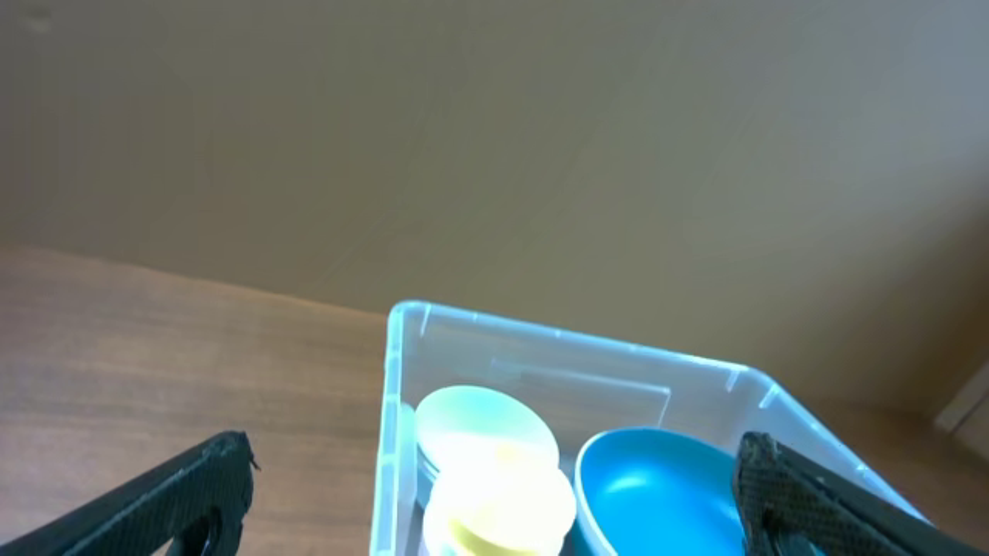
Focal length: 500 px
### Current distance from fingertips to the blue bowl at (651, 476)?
Measured at the fingertips, my distance to the blue bowl is 41.9 cm.

